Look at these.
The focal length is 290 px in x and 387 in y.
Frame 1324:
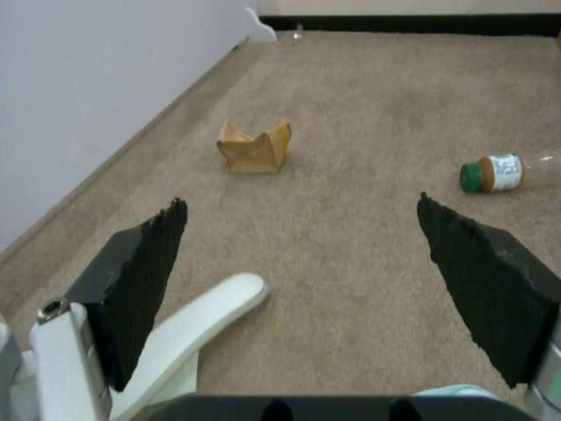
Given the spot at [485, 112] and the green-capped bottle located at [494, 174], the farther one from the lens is the spot at [485, 112].
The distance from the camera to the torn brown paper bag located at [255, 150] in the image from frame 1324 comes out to 632 mm.
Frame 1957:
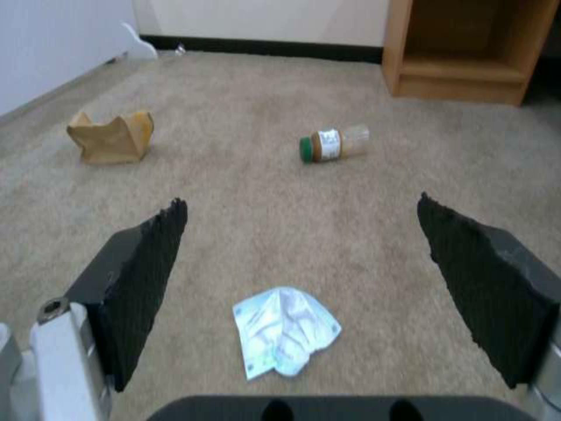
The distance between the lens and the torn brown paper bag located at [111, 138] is 630 mm.
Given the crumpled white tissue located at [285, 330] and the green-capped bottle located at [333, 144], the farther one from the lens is the green-capped bottle.
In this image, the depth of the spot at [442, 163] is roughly 672 mm.
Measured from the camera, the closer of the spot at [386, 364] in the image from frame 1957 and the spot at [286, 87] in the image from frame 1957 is the spot at [386, 364] in the image from frame 1957.
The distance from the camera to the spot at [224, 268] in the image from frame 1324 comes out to 520 mm.
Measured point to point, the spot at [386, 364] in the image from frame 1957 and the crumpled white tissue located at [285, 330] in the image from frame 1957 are 131 mm apart.
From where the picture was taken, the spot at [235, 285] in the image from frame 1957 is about 436 mm away.
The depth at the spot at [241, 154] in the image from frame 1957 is 695 mm.
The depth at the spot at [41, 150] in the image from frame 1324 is 628 mm.
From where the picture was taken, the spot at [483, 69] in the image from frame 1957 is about 917 mm away.
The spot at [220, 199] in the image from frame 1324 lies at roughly 640 mm from the camera.
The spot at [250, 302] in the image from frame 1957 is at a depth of 390 mm.
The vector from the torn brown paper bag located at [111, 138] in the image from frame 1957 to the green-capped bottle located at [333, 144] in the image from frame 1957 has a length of 496 mm.
